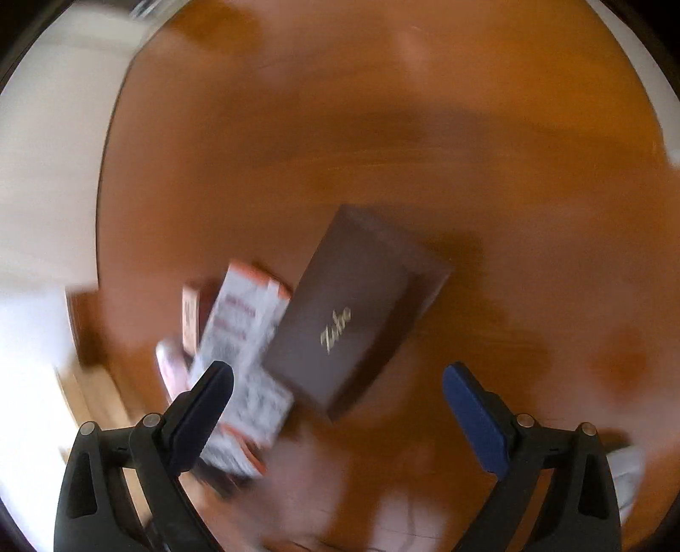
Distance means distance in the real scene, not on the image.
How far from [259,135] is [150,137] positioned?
1.125 feet

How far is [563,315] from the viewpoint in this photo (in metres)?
0.180

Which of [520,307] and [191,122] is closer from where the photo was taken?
[520,307]

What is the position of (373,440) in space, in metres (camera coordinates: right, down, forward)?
(0.037, 0.170, 0.262)

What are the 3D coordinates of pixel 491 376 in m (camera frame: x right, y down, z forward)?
(0.140, 0.081, 0.208)

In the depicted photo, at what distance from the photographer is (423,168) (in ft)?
0.706

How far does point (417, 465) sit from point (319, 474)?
14.0 cm

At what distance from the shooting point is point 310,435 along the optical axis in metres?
0.294

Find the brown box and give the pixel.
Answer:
(357, 309)

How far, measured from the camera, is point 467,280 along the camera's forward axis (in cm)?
21.1

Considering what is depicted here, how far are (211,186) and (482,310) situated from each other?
1.161 feet

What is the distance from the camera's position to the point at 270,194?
0.278m

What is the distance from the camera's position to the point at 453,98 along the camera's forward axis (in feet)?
0.629

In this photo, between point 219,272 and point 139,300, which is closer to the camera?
point 219,272

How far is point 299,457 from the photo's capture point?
1.008ft

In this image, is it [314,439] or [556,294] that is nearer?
[556,294]

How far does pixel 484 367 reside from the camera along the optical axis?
0.211 metres

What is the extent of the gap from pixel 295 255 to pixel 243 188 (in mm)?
114
